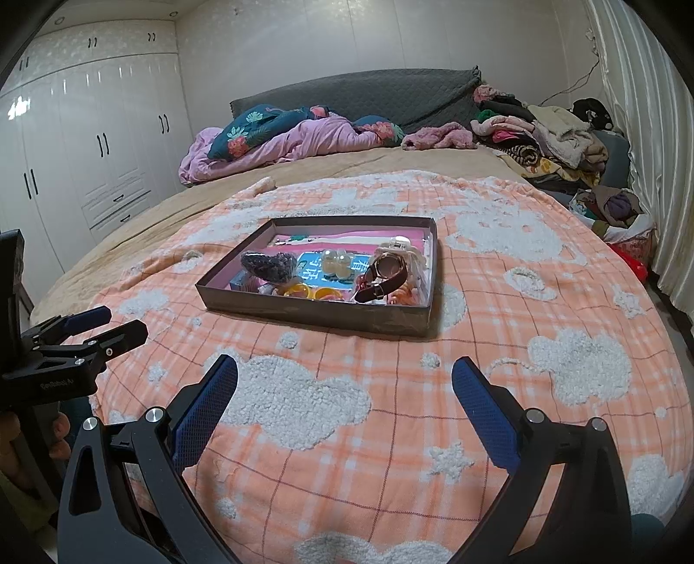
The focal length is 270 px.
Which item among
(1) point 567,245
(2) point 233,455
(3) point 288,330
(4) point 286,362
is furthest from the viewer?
(1) point 567,245

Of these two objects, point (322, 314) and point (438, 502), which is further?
point (322, 314)

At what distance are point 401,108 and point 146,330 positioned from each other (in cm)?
214.2

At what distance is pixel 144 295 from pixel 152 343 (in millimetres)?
171

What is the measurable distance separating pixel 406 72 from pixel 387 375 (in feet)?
7.523

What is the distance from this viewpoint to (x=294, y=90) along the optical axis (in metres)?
1.809

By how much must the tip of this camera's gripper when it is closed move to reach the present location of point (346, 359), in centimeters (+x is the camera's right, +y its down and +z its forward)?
(0.1, 3.6, 12.5)

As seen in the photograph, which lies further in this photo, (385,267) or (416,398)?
(385,267)

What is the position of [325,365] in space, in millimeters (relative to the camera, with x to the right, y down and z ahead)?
(-18, 78, 252)

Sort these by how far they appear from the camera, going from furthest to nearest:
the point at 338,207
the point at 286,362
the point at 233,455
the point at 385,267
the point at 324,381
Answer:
the point at 338,207 → the point at 385,267 → the point at 286,362 → the point at 324,381 → the point at 233,455

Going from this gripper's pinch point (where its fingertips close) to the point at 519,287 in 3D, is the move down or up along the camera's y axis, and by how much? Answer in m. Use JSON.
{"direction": "up", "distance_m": 0.033}

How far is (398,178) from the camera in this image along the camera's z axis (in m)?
0.761

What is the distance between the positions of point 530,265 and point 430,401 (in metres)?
0.269

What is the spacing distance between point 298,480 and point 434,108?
7.181 ft

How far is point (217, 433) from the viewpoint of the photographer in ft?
0.643

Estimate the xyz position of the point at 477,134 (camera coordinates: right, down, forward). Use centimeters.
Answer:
(92.9, -104.9, 147.1)

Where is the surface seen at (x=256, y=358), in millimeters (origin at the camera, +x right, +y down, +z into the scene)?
(-94, 78, 264)

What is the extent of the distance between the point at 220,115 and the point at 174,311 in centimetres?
276.1

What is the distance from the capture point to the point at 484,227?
1.438ft

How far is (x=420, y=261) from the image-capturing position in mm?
338

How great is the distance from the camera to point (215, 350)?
0.278 m

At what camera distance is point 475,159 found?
1005 millimetres

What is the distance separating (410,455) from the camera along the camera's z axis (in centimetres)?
16.5

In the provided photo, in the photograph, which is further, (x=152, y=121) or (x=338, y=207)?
(x=152, y=121)

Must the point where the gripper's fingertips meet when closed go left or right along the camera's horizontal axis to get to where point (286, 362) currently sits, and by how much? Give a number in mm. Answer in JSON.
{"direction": "left", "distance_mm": 61}

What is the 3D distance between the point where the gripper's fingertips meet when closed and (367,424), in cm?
10.3

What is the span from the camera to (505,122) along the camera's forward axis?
1.160 m
